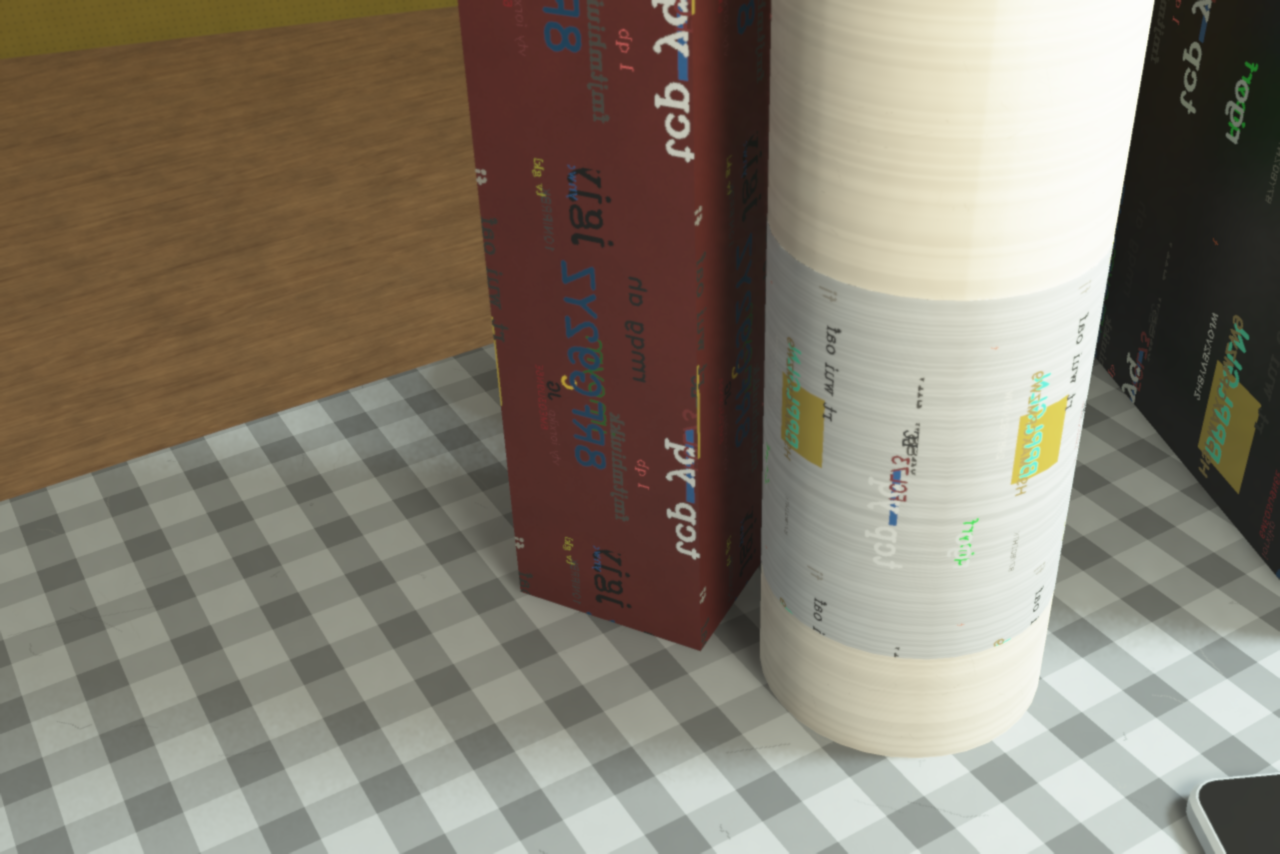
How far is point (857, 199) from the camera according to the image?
1.094 feet

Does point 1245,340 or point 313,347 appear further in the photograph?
point 313,347

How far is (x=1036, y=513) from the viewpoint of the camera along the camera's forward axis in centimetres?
38.6

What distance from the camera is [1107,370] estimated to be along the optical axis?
0.592 meters

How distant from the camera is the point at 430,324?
6.390ft

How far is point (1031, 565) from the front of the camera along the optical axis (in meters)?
0.397

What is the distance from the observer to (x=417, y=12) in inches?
118.40

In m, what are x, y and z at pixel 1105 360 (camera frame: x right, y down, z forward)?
(0.191, -0.027, 0.593)

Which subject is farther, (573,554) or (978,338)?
(573,554)

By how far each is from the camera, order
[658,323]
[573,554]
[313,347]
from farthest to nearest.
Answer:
[313,347] > [573,554] > [658,323]

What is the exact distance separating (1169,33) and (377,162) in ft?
6.569

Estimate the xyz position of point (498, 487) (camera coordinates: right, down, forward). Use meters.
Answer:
(-0.053, 0.023, 0.543)

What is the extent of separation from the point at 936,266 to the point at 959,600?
4.08 inches

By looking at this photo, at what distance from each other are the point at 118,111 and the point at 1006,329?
100.44 inches

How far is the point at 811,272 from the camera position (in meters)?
0.354

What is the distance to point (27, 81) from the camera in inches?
108.41

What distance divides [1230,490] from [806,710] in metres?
0.185

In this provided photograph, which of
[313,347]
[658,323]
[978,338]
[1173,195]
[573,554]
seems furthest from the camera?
[313,347]

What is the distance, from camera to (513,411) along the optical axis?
448 mm

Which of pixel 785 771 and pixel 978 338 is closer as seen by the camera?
pixel 978 338

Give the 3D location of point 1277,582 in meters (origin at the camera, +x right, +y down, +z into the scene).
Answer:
(0.214, 0.052, 0.485)

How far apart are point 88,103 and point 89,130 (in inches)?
5.28

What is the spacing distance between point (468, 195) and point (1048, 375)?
78.08 inches
